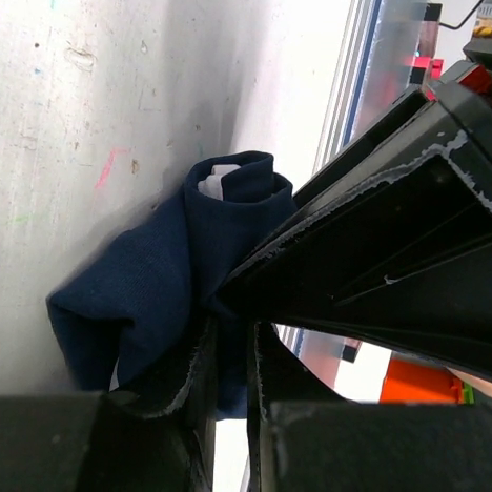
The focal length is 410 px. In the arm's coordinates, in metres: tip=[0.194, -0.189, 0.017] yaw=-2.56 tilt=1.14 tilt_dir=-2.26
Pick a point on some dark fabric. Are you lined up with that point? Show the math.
Dark fabric: at (125, 307)
Spot straight below the gripper: (196, 296)
Offset right in the picture ~ -0.047 m
Offset up in the picture ~ 0.038 m, ignoring height (the point only appears below the landing spot because of the viewpoint)
Picture right, in the arm's axes = (cos(yaw), sin(yaw)) = (cos(-2.56), sin(-2.56)) = (-0.836, -0.549)
Picture up, in the arm's axes = (-sin(yaw), cos(yaw)) = (0.549, -0.836)
Move = offset right * picture right + offset up * picture up = -0.047 * (-0.836, -0.549) + 0.038 * (0.549, -0.836) = (0.060, -0.006) m
Target = tip + move = (0.194, -0.189) + (0.060, -0.006) = (0.254, -0.195) m
Length of the move = sqrt(0.060**2 + (-0.006)**2) = 0.060 m
Lined up (within 0.02 m)? 0.060 >= 0.02, so no
